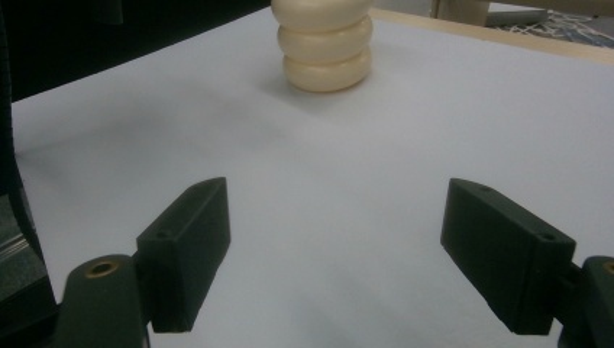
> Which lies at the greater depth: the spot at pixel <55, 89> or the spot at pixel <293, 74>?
The spot at pixel <55, 89>
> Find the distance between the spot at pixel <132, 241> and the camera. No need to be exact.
228 millimetres
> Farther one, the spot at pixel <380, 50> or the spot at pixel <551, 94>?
The spot at pixel <380, 50>
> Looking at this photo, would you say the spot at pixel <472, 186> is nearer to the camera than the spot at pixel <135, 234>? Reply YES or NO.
YES
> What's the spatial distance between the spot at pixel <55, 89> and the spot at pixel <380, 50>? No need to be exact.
451 millimetres
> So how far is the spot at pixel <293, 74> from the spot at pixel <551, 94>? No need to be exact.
253 millimetres
